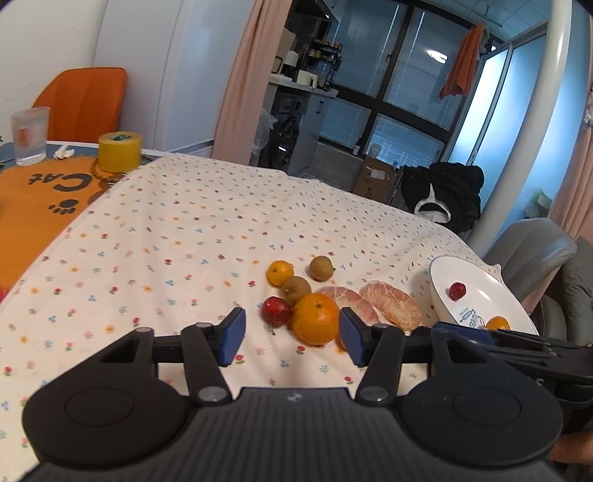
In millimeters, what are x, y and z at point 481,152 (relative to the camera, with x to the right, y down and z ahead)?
(1317, -671, 1517)

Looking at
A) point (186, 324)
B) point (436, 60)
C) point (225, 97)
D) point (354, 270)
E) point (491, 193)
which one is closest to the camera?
point (186, 324)

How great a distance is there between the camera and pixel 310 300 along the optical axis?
221 millimetres

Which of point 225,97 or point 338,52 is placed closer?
point 225,97

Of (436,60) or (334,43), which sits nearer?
(436,60)

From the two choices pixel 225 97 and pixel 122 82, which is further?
pixel 225 97

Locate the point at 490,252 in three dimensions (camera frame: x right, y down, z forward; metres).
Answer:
(0.983, 0.019, 1.129)

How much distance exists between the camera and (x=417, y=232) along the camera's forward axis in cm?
50.7

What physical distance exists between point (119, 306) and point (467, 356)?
0.23 m

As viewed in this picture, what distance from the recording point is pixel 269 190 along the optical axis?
0.45m

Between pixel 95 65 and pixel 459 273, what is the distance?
138.9 cm

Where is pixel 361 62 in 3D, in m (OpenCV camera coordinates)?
(0.693, -1.904, 2.299)

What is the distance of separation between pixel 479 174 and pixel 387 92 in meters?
1.68

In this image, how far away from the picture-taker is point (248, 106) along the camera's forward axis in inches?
44.75

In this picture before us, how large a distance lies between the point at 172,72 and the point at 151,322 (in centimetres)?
86.4

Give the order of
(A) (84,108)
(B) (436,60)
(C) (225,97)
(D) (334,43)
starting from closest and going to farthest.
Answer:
1. (A) (84,108)
2. (C) (225,97)
3. (B) (436,60)
4. (D) (334,43)

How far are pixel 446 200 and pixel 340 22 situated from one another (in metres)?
2.42

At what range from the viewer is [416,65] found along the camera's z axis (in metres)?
2.08

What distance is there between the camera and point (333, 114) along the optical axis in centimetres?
264.6

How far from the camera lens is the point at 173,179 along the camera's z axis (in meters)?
0.39

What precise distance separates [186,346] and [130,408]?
0.121ft

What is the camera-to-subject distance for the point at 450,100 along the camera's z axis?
6.924 feet

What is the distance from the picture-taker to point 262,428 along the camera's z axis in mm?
48
